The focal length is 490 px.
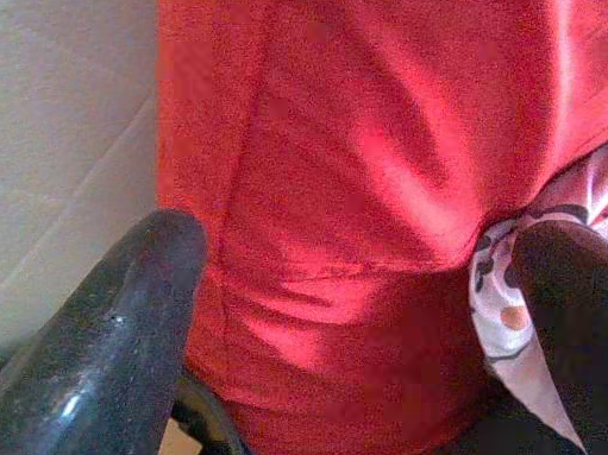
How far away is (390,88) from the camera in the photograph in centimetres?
17.4

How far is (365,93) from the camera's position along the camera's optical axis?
0.578ft

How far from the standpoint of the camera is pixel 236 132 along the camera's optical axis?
8.01 inches

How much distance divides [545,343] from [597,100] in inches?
7.88

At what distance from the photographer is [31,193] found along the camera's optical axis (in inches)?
13.76

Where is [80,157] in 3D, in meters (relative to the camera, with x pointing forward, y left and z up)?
(0.346, 0.159, 0.050)

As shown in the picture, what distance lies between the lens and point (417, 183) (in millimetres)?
233

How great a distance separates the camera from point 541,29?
0.525 ft

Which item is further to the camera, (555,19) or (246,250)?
(246,250)

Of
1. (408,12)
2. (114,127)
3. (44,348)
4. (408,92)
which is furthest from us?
(114,127)

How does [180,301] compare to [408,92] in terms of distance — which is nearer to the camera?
[180,301]

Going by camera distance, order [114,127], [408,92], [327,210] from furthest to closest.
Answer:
[114,127] → [327,210] → [408,92]

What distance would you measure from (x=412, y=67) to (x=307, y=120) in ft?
0.150

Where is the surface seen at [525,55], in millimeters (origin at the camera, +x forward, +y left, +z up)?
(172, -82, 64)

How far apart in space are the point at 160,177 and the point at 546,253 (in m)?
0.222

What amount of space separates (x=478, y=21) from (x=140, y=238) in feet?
0.434

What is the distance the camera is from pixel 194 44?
18.2 cm

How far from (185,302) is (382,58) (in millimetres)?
114

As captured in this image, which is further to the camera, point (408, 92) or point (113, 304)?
point (408, 92)

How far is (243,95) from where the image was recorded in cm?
18.7

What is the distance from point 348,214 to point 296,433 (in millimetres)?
352

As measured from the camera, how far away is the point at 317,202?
236 millimetres

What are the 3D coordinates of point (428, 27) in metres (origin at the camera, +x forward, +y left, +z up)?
(0.154, -0.041, 0.066)
